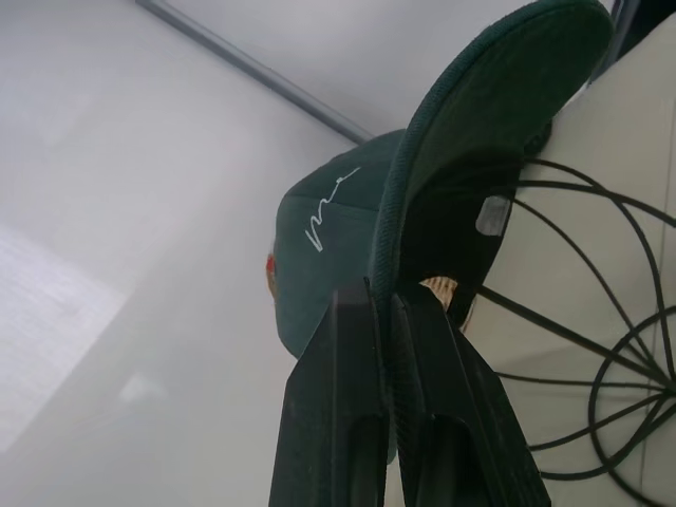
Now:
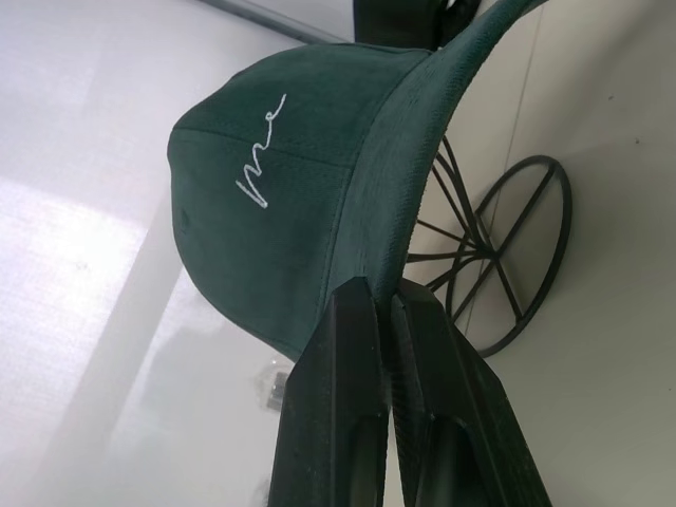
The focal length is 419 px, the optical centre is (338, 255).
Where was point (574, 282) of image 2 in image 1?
out of view
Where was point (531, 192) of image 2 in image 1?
out of view
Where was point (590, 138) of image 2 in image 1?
out of view
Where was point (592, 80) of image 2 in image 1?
out of view
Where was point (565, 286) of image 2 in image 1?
out of view
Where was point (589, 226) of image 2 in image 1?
out of view
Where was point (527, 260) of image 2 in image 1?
out of view
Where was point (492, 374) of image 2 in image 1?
on the gripper
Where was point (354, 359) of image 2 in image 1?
on the gripper
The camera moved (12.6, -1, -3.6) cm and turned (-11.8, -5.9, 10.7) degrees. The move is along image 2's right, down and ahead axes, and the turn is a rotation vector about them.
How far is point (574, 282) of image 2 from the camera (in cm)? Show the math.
Match in image 1: out of view, so can't triangulate
Depth ≈ 18.6 cm
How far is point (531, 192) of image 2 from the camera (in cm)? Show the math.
Match in image 1: out of view, so can't triangulate
Depth ≈ 25.3 cm
